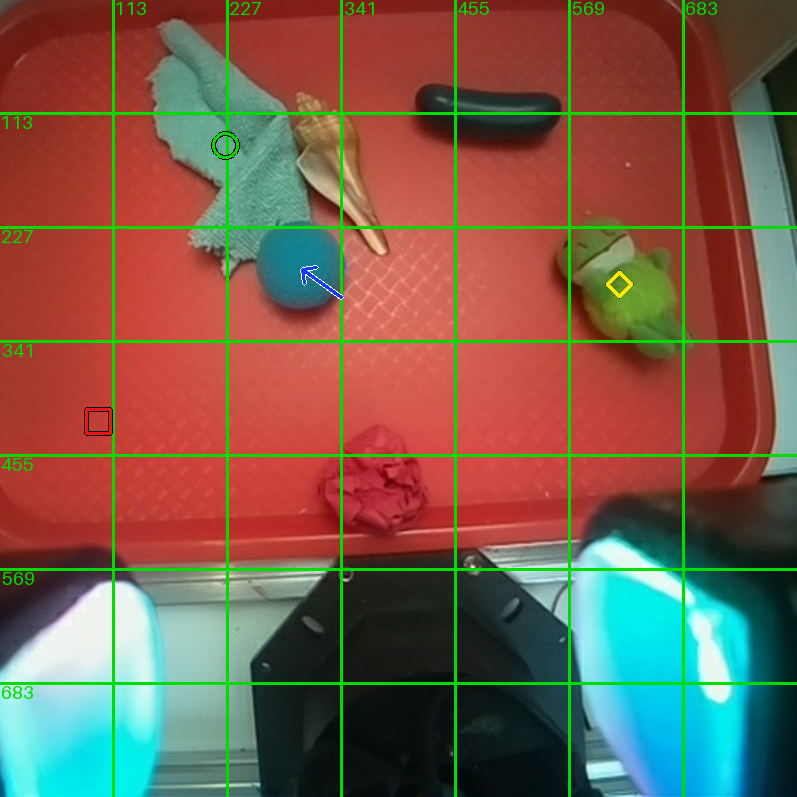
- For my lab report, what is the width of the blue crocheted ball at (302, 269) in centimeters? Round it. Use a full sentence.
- A grasp on the blue crocheted ball at (302, 269) requires a jaw opening of about 4 cm.
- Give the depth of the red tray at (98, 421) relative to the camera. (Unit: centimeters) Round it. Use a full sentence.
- The range from the camera to the red tray at (98, 421) is 28 cm.
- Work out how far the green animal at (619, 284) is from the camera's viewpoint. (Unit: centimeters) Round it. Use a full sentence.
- The camera sees the green animal at (619, 284) at a depth of 27 cm.
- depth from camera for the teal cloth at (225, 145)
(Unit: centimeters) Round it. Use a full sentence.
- The camera depth at the teal cloth at (225, 145) is 29 cm.
